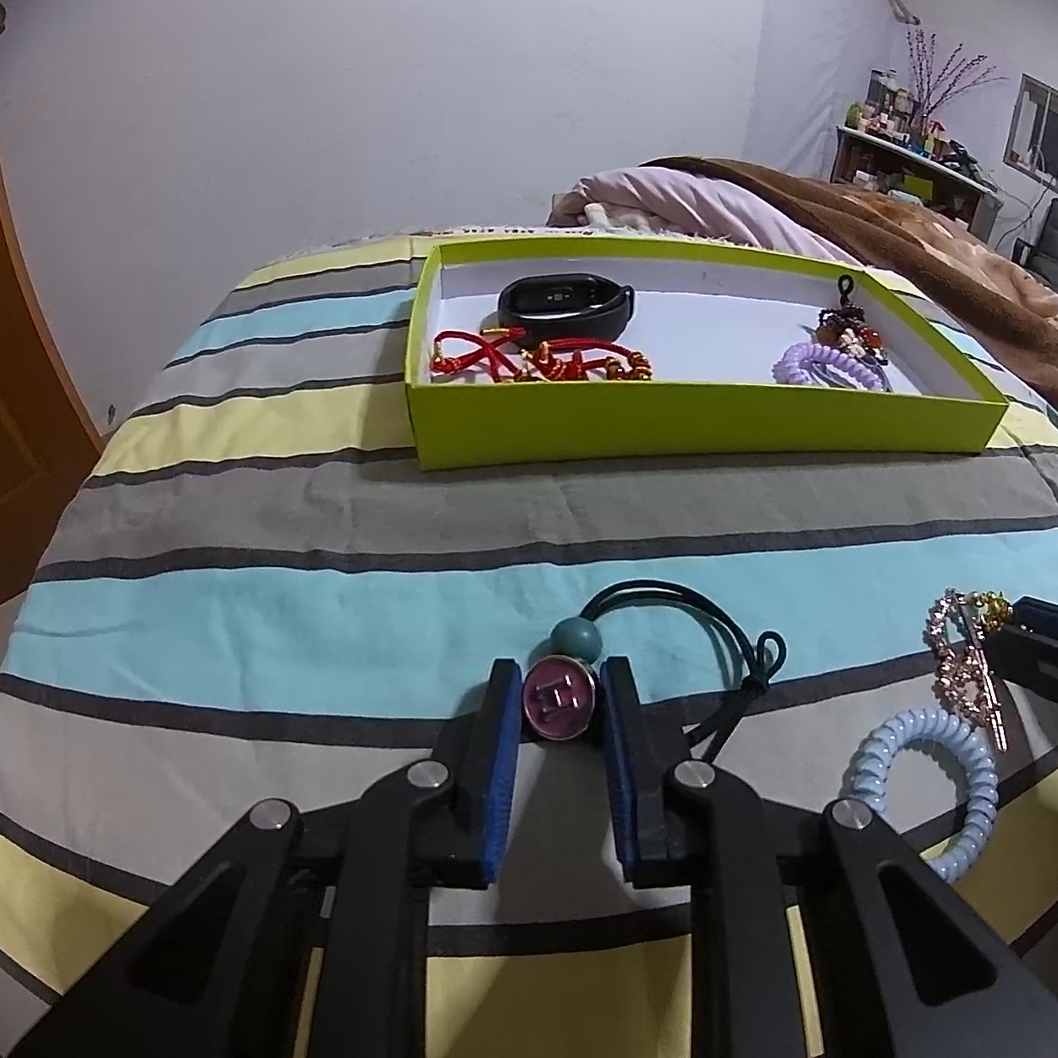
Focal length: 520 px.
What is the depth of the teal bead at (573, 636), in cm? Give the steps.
Actual size ≈ 1.3 cm
Edge pixels: (552, 629), (601, 646)
Size in the image = √((601 − 552)² + (646 − 629)²) = 52 px
Distance from the camera = focal length × actual size / size in the image = 520 × 1.3 / 52 = 13.0 cm
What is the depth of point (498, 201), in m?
1.110
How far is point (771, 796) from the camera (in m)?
0.109
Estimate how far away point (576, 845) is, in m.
0.102
